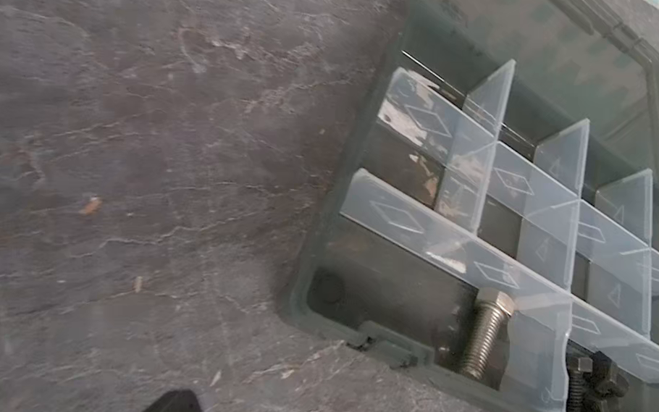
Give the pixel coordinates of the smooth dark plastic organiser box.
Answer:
(326, 244)

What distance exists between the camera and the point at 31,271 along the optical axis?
239mm

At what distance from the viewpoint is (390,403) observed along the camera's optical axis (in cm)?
27.8

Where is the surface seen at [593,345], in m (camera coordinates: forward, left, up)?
(0.320, -0.185, -0.091)

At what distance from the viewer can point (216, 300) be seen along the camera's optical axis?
0.855ft

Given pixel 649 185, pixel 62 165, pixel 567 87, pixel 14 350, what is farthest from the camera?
pixel 567 87

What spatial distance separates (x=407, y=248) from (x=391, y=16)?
16.4cm

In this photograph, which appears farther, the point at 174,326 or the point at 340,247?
the point at 340,247

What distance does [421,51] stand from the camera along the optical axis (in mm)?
328

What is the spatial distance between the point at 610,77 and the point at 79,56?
440mm

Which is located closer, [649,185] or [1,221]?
[1,221]

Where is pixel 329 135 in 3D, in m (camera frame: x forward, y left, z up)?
(0.303, -0.002, 0.042)

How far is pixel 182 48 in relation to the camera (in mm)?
284

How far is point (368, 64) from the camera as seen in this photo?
1.076 feet

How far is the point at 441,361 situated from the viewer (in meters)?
0.294

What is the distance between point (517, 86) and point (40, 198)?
0.901 feet

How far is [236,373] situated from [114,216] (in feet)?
0.292

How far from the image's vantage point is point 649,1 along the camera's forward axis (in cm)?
55.9
